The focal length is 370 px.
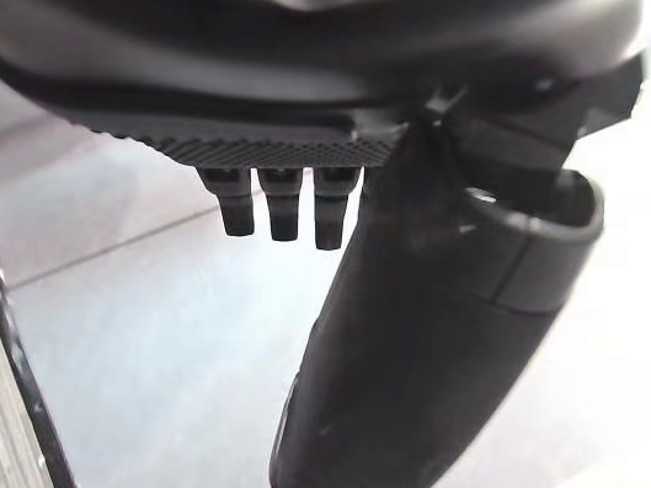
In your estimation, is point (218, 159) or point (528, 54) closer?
point (528, 54)

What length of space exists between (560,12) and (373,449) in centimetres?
7.2

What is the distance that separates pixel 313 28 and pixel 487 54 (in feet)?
0.07

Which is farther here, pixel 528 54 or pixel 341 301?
pixel 341 301

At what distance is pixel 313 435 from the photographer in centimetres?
7.5

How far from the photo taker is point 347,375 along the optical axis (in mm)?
68

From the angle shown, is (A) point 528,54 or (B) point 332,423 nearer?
(A) point 528,54

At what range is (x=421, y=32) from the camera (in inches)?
1.86

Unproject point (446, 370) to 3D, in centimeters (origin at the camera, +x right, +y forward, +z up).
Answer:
(2.0, 6.0, -2.1)

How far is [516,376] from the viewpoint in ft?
0.20

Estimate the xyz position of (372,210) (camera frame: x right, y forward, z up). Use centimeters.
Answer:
(0.8, 6.4, 0.6)

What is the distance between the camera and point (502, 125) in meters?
0.05

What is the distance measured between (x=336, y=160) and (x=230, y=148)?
0.071 ft

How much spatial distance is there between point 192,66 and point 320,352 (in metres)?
0.05

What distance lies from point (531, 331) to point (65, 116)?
0.08m

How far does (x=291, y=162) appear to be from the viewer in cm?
8.0

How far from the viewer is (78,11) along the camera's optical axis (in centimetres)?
3.8

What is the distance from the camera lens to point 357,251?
0.07 metres

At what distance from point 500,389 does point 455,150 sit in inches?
1.52

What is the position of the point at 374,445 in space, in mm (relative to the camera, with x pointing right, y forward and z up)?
(9, 69, -39)

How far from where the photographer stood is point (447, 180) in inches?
2.14
